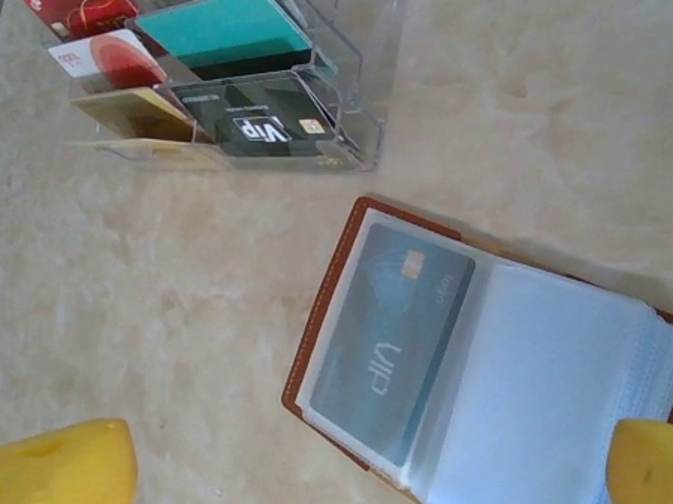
how long the grey-blue credit card at 410,281 is?
[A] 21.7cm [B] 13.5cm [C] 8.4cm
Answer: [C]
